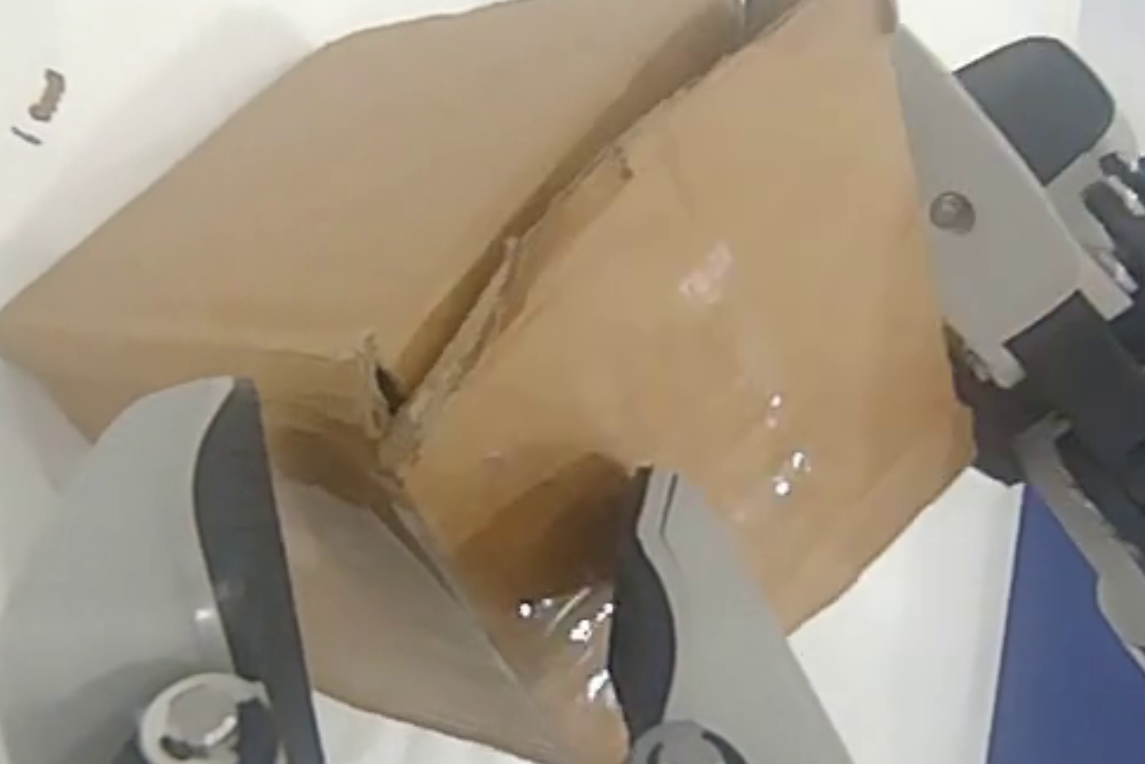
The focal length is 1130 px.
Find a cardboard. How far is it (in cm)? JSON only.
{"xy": [502, 258], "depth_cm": 12.4}
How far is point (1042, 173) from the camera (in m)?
0.23
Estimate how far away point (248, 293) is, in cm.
13.6
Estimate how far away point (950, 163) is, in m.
0.15
